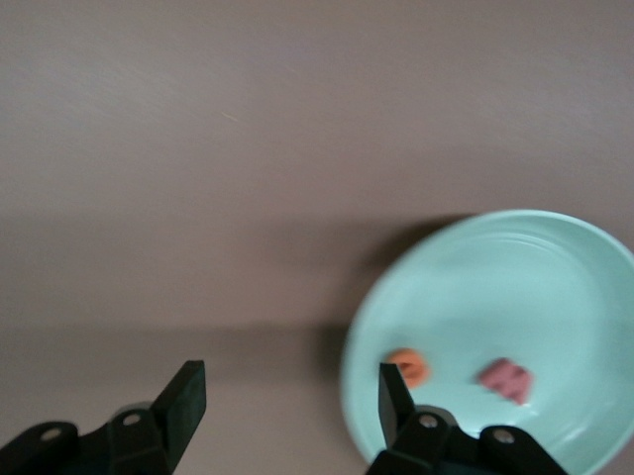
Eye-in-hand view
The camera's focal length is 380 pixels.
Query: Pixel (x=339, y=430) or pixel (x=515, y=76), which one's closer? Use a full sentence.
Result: In the depth comparison of pixel (x=515, y=76) and pixel (x=339, y=430), the closer one is pixel (x=515, y=76).
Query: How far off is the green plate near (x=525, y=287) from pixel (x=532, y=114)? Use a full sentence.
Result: Measured point to point, pixel (x=532, y=114) and the green plate near (x=525, y=287) are 107 millimetres apart.
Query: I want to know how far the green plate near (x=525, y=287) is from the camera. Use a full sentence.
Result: In camera coordinates, the green plate near (x=525, y=287) has a depth of 243 millimetres.
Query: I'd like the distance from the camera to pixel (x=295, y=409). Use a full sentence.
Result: By my estimate, pixel (x=295, y=409) is 252 millimetres from the camera.
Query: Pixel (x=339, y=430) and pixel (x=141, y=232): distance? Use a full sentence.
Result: Measured in 3D, the distance from pixel (x=339, y=430) to pixel (x=141, y=232) is 182 millimetres.
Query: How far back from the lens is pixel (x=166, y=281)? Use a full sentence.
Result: The camera sees pixel (x=166, y=281) at a depth of 231 millimetres.
